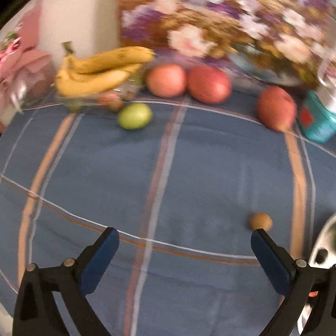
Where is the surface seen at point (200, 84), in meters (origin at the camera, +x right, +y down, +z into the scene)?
(0.052, -0.140, 0.234)

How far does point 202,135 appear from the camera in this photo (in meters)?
0.23

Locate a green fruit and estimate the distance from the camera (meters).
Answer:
[135, 116], 0.223 meters

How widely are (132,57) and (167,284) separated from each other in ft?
1.06

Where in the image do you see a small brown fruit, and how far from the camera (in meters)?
(260, 221), 0.152 meters

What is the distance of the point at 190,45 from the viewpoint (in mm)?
236

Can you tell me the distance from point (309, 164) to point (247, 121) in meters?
0.14

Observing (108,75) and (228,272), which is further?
(108,75)

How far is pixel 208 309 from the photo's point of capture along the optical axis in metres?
0.12

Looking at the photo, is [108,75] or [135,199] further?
[108,75]

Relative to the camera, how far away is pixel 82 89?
0.23 m

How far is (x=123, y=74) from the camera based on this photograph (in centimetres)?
22.9

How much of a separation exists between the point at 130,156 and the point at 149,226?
0.327 ft

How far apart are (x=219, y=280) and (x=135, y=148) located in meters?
0.21

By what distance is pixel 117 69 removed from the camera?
0.23 metres

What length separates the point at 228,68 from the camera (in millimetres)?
253

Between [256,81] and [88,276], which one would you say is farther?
[256,81]

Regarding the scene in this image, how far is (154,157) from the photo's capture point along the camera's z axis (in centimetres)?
21.8

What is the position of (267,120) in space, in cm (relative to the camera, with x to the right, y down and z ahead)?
(16.4, -8.4, 22.1)
